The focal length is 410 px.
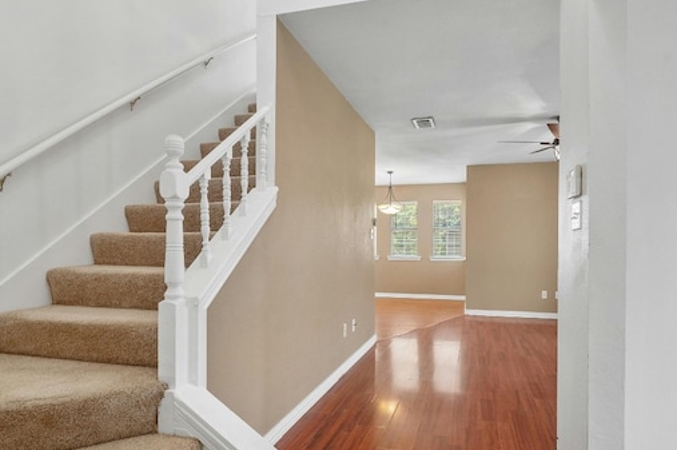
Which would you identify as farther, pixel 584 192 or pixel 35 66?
pixel 35 66

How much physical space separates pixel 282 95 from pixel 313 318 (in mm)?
1713

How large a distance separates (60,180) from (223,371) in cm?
155

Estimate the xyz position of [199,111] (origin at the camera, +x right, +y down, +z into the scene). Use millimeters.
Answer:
(-1240, -1014, 3843)

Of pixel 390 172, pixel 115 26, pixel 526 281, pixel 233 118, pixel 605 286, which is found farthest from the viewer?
pixel 390 172

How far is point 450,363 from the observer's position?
13.7ft

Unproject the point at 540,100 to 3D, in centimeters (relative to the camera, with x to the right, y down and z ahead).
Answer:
(199, -121, 397)

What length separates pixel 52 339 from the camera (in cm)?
207

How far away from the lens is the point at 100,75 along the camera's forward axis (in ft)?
9.37

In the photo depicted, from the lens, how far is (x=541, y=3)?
250 cm

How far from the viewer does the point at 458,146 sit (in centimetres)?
587

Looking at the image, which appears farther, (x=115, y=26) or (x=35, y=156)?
(x=115, y=26)

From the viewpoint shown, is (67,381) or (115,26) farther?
(115,26)

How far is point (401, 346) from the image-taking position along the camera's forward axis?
4.98m

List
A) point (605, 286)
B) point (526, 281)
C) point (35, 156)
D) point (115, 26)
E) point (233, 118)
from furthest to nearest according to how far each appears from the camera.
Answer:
1. point (526, 281)
2. point (233, 118)
3. point (115, 26)
4. point (35, 156)
5. point (605, 286)

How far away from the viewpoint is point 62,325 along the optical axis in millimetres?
2048

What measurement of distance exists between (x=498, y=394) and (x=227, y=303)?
7.96ft

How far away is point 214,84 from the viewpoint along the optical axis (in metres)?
4.05

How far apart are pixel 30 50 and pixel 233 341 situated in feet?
6.43

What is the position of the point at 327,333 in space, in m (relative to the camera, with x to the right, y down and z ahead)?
(-0.09, 0.97, 3.62)

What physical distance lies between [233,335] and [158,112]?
6.65ft

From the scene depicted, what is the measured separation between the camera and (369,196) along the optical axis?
502cm

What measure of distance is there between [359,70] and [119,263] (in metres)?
2.36
